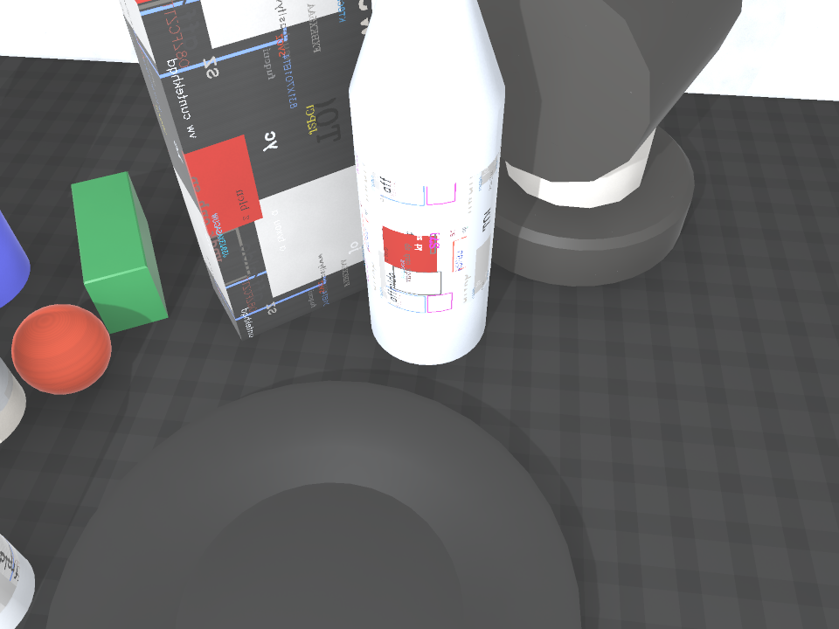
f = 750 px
Q1. How far away does the ball at (61, 349) sit from the point where this was shot? Tell me briefly.
A1. About 33.8 centimetres.

Q2. Which has the larger depth value, the block at (117, 252) or pixel (787, 40)? Answer in a sentence.
A2. Pixel (787, 40) is further away.

Q3. Check: pixel (673, 207) nearer than 96 centimetres to camera?
A3. Yes.

Q4. Does the camera see pixel (218, 626) at a greater distance than pixel (498, 241)?
A4. No.

Q5. Give me the direct distance from pixel (291, 135) to the block at (117, 252). Tell me briefly.
A5. Around 12.0 centimetres.

Q6. Who's closer to the camera, pixel (527, 366) or pixel (291, 135)? Answer in a sentence.
A6. It looks like pixel (291, 135) is nearer.

